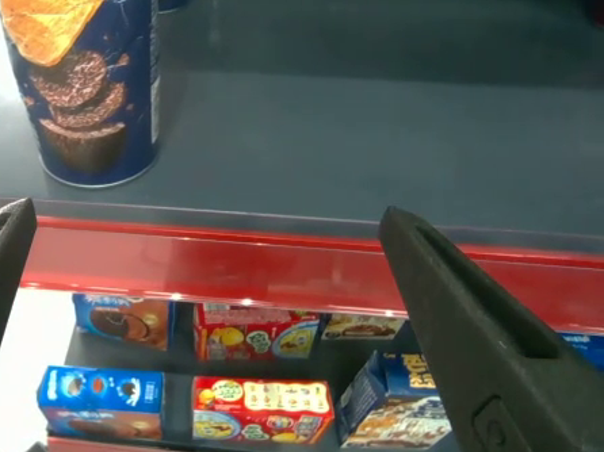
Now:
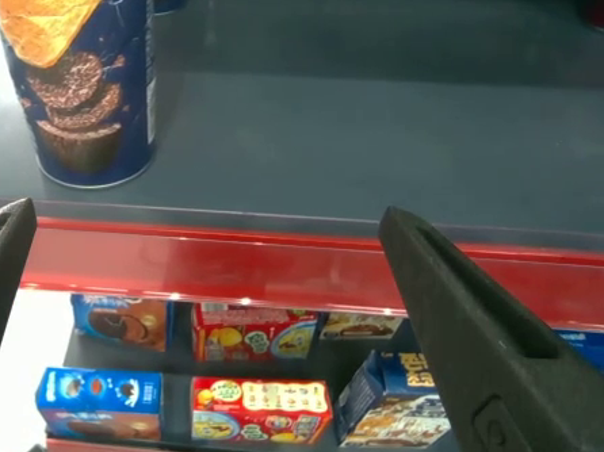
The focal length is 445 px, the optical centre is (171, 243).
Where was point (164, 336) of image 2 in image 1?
[166, 335]
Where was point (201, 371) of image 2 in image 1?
[202, 370]
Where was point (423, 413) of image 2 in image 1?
[425, 414]
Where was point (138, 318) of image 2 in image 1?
[140, 317]
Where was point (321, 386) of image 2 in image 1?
[323, 386]
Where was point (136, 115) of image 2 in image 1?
[140, 114]
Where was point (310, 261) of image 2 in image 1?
[314, 262]
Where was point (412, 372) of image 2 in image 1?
[414, 374]
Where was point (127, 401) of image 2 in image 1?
[129, 400]
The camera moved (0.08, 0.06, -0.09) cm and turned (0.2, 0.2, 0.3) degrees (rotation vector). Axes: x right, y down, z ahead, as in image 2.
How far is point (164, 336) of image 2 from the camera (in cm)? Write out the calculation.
Match in image 1: (166, 335)
Lens distortion: small
Corrected for the turn = (166, 335) rotated by (-0.2, -0.2, -0.3) degrees = (165, 337)
Disparity in x = 165 - 164 = 1 px, too small to triangulate
Depth by eye ~ 57.3 cm
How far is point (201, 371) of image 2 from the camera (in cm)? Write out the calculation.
Match in image 1: (202, 370)
Lens distortion: small
Corrected for the turn = (202, 370) rotated by (-0.2, -0.2, -0.3) degrees = (201, 371)
Disparity in x = 201 - 201 = 0 px, too small to triangulate
Depth by eye ~ 57.5 cm
